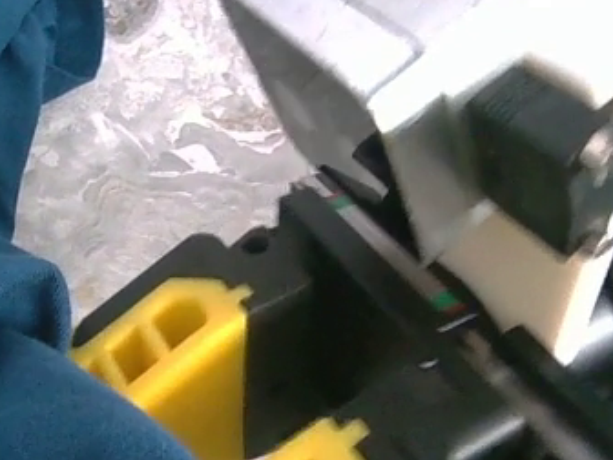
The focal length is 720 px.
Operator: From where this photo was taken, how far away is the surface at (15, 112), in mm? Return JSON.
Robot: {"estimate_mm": 288}
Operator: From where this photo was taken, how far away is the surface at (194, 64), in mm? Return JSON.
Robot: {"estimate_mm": 467}
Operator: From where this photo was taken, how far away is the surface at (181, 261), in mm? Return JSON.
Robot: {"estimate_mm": 151}
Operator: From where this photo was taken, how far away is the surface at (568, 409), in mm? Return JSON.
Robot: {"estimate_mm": 126}
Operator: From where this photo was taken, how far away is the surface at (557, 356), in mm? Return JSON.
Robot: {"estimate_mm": 136}
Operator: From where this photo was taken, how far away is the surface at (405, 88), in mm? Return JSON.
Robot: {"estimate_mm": 90}
